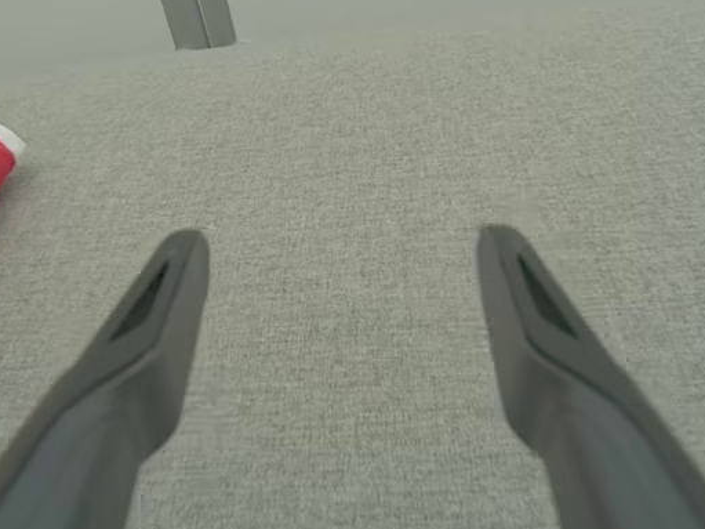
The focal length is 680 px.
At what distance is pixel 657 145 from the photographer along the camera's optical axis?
0.273 metres

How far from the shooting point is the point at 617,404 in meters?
0.079

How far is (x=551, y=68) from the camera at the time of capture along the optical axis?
331 millimetres

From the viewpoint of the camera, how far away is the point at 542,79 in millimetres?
322

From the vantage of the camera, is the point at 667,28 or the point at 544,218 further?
the point at 667,28

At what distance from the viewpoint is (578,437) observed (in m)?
0.078

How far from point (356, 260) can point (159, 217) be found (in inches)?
3.45

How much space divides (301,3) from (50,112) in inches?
15.72

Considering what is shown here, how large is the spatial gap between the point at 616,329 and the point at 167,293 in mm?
157

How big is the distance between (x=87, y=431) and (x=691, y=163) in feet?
0.823

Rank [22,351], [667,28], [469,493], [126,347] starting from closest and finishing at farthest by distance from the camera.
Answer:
[126,347]
[469,493]
[22,351]
[667,28]

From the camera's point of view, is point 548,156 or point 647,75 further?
point 647,75

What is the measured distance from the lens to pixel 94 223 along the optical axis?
275 millimetres

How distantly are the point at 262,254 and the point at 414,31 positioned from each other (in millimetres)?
218

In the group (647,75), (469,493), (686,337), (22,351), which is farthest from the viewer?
(647,75)

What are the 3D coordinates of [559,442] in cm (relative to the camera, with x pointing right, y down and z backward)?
(2.4, 2.0, -8.2)

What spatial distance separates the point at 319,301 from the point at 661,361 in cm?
10.4

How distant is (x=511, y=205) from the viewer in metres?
0.254

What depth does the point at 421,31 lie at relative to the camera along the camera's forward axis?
0.400 meters

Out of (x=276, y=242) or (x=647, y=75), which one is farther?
(x=647, y=75)

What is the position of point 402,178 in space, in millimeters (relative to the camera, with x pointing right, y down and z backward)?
(20, -34, -272)

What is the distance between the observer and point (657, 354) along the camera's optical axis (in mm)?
203

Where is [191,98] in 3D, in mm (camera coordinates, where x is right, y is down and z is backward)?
(-87, -89, -356)
